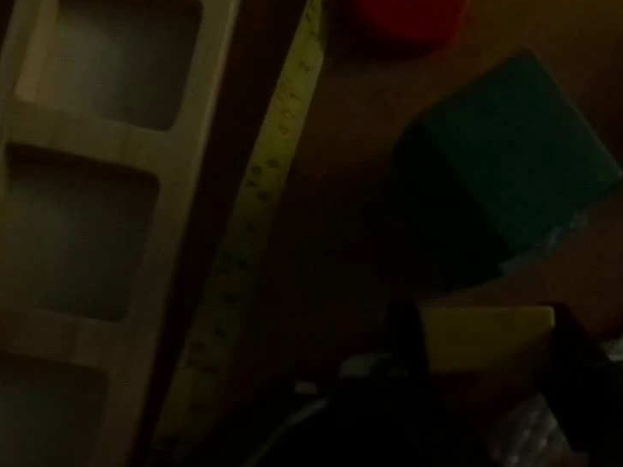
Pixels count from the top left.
Operator: I'm about to grab the green block. How wide is it? Answer in inches. No need to be exact.
Robot: ~2 inches
Operator: The measuring tape or the green block: which one is farther away from the camera?
Robot: The measuring tape
Operator: Measure the green block at (503,160) to the measuring tape at (189,409), straight line. Answer in inches. No need to be exact.
Robot: ~4 inches
